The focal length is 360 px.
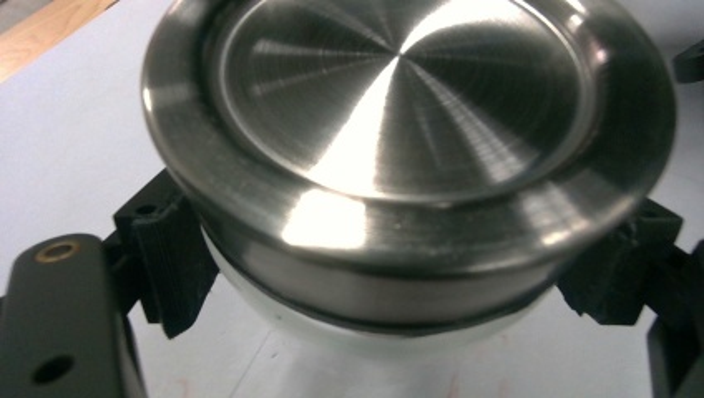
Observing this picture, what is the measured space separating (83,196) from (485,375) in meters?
0.264

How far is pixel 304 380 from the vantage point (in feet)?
0.576

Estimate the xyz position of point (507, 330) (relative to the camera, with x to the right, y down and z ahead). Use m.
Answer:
(0.080, 0.068, 0.185)

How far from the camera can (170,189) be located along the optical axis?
0.081 metres

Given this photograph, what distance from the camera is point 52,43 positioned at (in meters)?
0.360

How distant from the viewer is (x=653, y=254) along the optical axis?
0.235 ft

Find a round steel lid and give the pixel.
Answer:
[407,125]

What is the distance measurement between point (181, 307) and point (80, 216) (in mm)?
201

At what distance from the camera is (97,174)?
0.243 m

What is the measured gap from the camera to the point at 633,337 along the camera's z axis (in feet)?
0.598

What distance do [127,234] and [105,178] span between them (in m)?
0.208

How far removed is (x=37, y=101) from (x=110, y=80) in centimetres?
5.5

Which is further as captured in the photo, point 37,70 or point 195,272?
point 37,70

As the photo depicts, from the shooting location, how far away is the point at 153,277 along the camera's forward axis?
7.4 cm

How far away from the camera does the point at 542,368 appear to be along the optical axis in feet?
0.576

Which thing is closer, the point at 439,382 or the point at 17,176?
the point at 439,382

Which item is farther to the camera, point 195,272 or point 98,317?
point 195,272

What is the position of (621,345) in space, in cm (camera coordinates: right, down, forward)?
(13.6, 7.4, 18.0)
